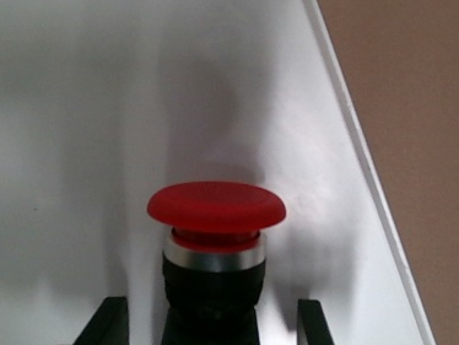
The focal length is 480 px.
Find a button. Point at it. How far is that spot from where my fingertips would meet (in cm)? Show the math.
Where the fingertips would meet: at (216, 324), depth ≈ 16.4 cm
Button: at (216, 205), depth ≈ 13.2 cm
Forward = object depth - fingertip depth = 13.2 - 16.4 = -3.2 cm
Right of the fingertips ≈ 0.2 cm
Down from the fingertips ≈ -4.5 cm
Distance = √(forward² + right² + down²) = √((-3.2)² + 0.2² + (-4.5)²) = 5.5 cm
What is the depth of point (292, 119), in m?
0.16
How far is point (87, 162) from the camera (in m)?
0.15
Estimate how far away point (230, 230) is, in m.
0.13
